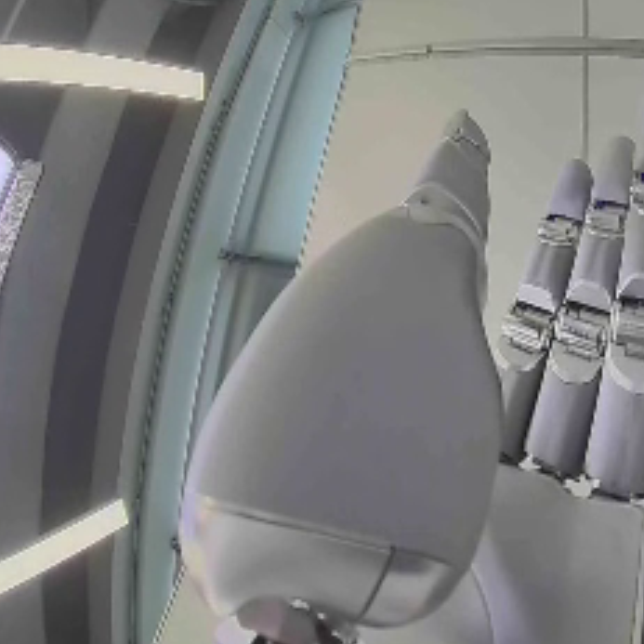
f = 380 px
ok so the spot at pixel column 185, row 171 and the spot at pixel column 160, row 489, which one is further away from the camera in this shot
The spot at pixel column 160, row 489.

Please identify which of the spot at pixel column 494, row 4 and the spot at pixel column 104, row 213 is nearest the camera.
The spot at pixel column 494, row 4.

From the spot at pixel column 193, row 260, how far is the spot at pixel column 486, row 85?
Around 5.4 feet.

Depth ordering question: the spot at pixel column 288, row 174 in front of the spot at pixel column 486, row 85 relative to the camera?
No.

